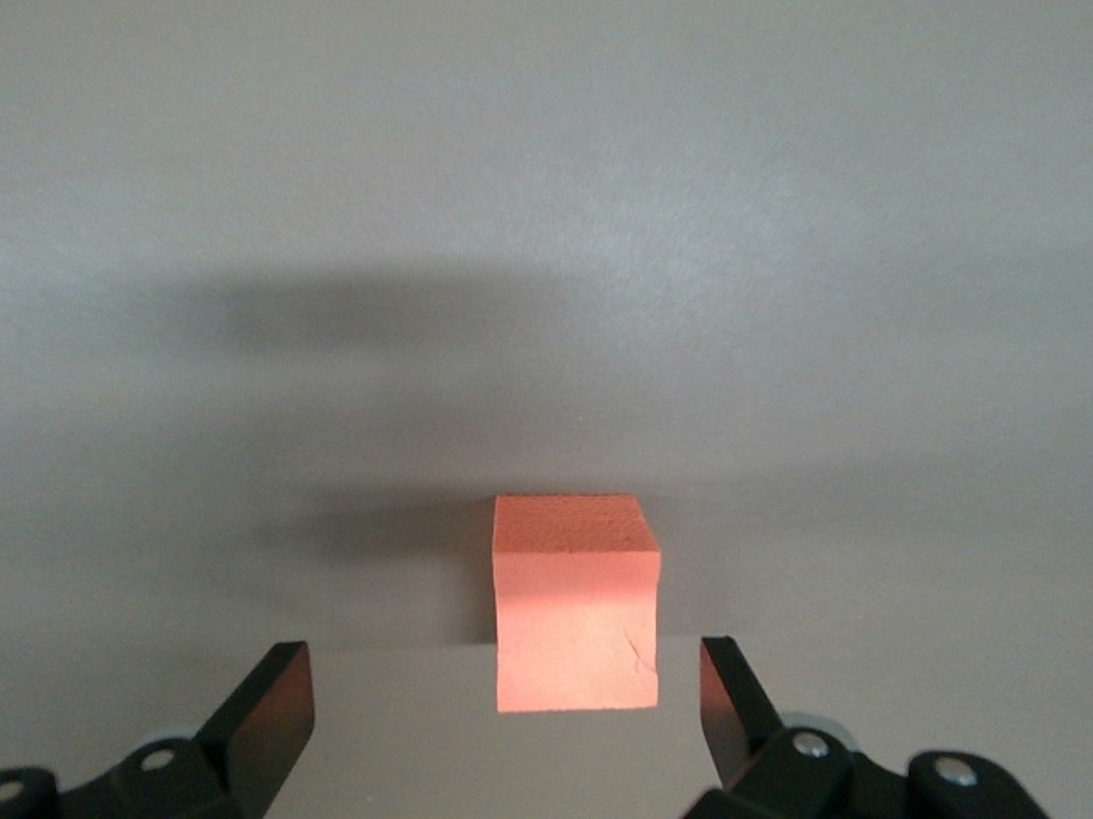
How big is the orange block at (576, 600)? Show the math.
Real size ~ 8.3 cm
Edge pixels: (576, 495), (576, 708)
Apparent size = 708 - 495 = 213 px
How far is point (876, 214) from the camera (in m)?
0.268
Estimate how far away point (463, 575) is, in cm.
29.2
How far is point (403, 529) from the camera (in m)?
0.287
